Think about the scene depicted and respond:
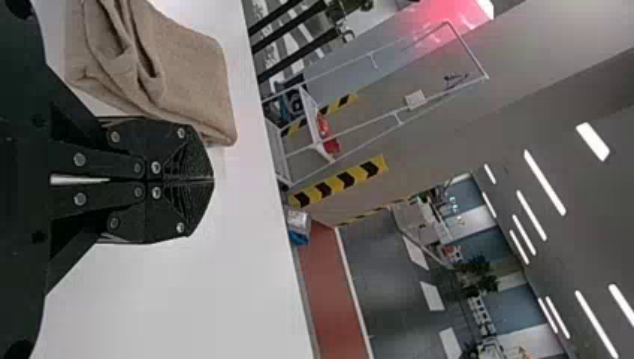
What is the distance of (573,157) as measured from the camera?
413.7 cm

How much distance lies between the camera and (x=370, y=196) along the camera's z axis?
2.665 m

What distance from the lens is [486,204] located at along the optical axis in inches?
496.34

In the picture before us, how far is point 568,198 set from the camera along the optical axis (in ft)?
16.021

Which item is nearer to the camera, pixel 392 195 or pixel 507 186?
pixel 392 195

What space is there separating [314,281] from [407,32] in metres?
2.063

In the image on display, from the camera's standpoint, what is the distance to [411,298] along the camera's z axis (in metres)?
5.115

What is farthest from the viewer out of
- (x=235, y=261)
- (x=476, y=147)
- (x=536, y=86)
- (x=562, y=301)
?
(x=562, y=301)

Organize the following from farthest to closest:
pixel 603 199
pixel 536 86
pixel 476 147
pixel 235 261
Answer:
pixel 603 199, pixel 476 147, pixel 536 86, pixel 235 261

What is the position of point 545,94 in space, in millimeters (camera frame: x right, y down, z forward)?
(1377, -513, 1985)

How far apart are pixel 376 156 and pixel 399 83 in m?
0.599

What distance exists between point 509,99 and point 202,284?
2.169 metres

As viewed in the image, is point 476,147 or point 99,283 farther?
point 476,147

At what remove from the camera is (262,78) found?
2.409 meters

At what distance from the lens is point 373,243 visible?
14.347ft

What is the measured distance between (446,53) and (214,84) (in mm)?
2268

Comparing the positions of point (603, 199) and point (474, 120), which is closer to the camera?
point (474, 120)

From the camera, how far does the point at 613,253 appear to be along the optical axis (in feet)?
13.874

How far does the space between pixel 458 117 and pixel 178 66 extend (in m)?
2.028

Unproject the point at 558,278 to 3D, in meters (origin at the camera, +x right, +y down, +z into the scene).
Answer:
(5.694, 2.428, 7.738)

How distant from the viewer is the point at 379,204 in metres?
2.841

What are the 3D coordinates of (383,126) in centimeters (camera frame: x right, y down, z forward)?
(44.5, -37.3, 234.4)

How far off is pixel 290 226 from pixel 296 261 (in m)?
0.252
